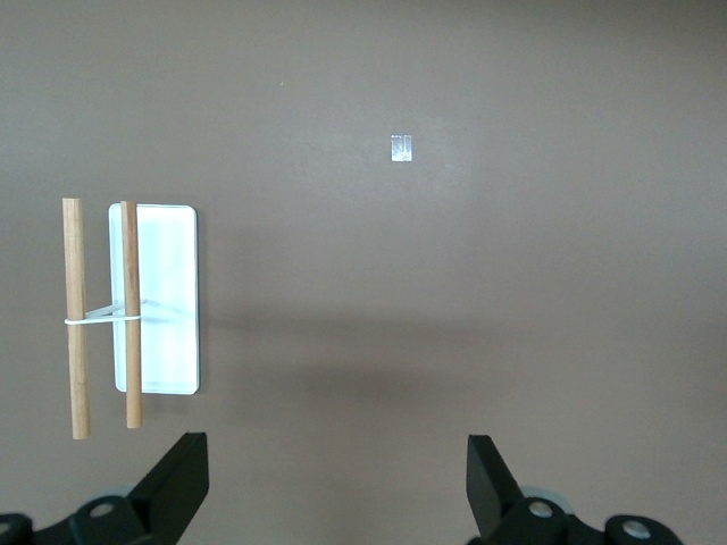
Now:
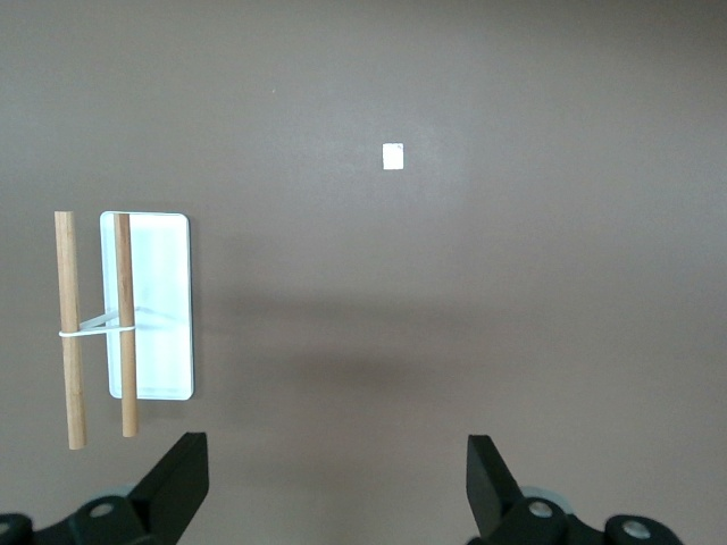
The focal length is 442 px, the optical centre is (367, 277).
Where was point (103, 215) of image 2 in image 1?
[112, 207]
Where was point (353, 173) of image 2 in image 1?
[361, 165]
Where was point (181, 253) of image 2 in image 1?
[188, 246]
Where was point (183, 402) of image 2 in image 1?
[188, 397]
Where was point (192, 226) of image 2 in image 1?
[200, 218]
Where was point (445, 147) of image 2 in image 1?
[454, 139]
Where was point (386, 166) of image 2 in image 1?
[395, 158]
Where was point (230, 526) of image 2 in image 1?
[233, 525]
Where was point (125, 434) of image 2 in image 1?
[129, 425]
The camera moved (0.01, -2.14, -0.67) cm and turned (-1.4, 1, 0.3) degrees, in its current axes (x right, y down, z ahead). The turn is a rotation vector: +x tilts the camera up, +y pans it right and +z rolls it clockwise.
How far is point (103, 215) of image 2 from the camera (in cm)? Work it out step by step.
In image 1: (112, 207)
Lens distortion: small
With the camera's turn undone = (112, 207) rotated by (1.4, -1, -0.3) degrees = (100, 196)
Disparity in y = 196 − 215 = -19 px
Pixels from centre = 196 − 277 = -81 px
Depth = (focal length × move down − pixels from centre × move ahead) ÷ disparity = (442 × (-2.14) − (-81) × (-0.67)) ÷ (-19) = (-945.88 − 54.27) ÷ (-19) = -1000.15 ÷ (-19) = 52.6 cm
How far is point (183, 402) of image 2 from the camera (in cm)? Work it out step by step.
In image 1: (188, 397)
Lens distortion: small
With the camera's turn undone = (188, 397) rotated by (1.4, -1, -0.3) degrees = (181, 387)
Disparity in y = 387 − 402 = -15 px
Pixels from centre = 387 − 277 = 110 px
Depth = (focal length × move down − pixels from centre × move ahead) ÷ disparity = (442 × (-2.14) − 110 × (-0.67)) ÷ (-15) = (-945.88 − (-73.7)) ÷ (-15) = -872.18 ÷ (-15) = 58.1 cm
